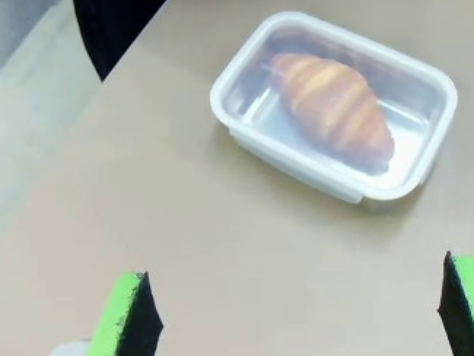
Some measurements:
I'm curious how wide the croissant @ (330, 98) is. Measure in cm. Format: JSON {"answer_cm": 6.9}
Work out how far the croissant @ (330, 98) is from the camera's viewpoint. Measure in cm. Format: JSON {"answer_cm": 45.4}
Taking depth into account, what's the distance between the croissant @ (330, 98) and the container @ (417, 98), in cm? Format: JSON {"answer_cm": 8.8}
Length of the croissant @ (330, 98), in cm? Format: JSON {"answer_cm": 12.1}
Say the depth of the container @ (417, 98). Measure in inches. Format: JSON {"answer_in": 18.9}
